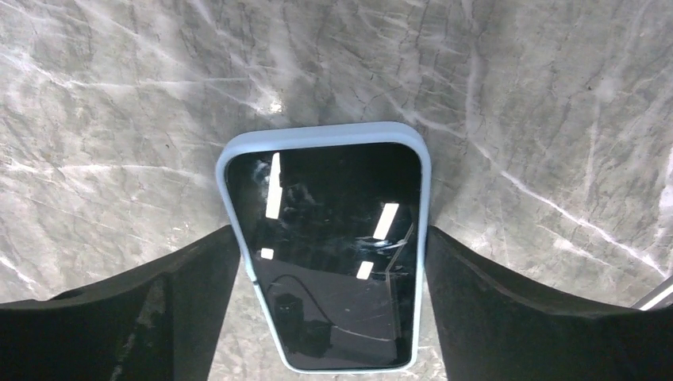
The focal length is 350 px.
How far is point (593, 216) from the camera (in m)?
0.145
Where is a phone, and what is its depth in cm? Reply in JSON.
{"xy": [325, 186], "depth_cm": 12.5}
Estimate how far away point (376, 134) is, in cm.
11.6
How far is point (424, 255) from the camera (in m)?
0.144
